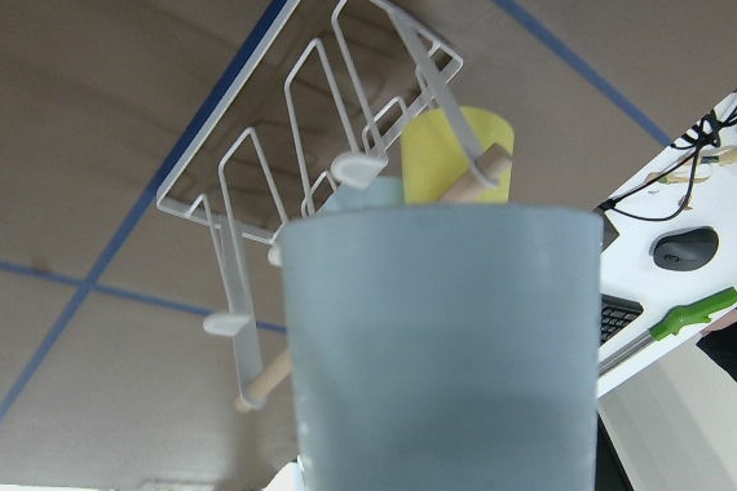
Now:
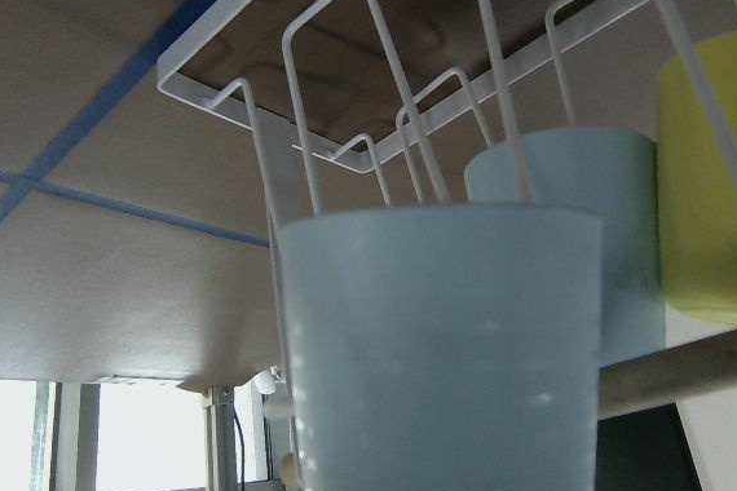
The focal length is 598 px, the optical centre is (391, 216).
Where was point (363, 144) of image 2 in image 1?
hidden
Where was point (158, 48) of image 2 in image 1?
[156, 185]
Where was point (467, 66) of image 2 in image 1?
hidden
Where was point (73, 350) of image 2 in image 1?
[121, 450]
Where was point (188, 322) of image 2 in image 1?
[207, 410]
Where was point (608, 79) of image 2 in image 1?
hidden
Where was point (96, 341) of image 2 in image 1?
[138, 437]
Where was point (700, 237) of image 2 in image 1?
hidden
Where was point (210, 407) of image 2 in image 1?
out of view
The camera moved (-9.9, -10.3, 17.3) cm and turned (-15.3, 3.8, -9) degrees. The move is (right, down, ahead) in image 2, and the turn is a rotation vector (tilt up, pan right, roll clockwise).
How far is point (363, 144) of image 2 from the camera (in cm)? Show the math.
In image 1: hidden, so can't triangulate
Estimated depth ≈ 34.2 cm
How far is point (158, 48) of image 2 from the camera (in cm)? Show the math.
In image 1: (156, 185)
Lens distortion: small
With the camera's turn undone = (156, 185) rotated by (15.3, -3.8, 9) degrees = (114, -29)
Parallax in y = -29 - 48 = -77 px
Pixels from centre = -29 - 216 = -245 px
Depth = (focal length · move down - pixels from centre · move ahead) / parallax = (598 · (-10.3) - (-245) · 17.3) / (-77) = (-6159.4 - (-4238.5)) / (-77) = -1920.9 / (-77) = 24.9 cm
